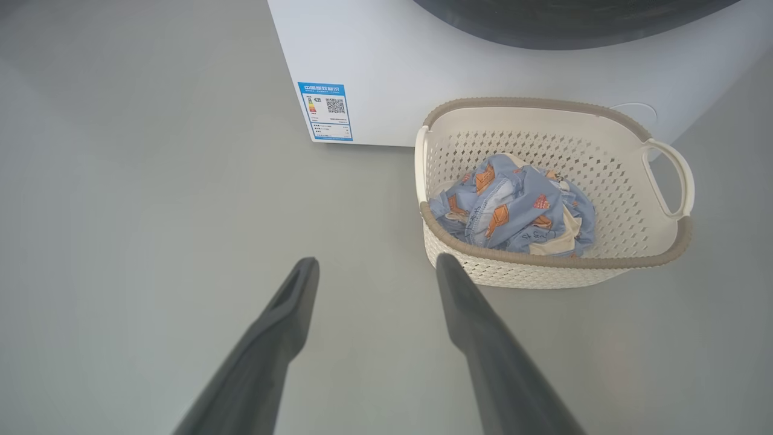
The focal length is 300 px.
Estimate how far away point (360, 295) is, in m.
0.401
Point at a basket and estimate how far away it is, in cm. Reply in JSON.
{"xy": [575, 138], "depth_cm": 40.2}
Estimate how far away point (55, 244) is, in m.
0.449
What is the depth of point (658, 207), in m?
0.325
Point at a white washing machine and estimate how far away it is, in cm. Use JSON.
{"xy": [645, 58], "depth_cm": 33.2}
